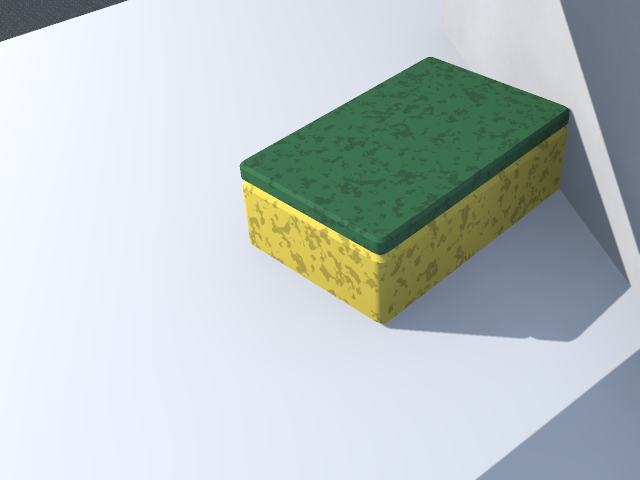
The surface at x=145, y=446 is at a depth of 22.9 cm.
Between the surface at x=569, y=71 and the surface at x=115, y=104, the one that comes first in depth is the surface at x=569, y=71.
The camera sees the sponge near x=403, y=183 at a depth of 25.8 cm.
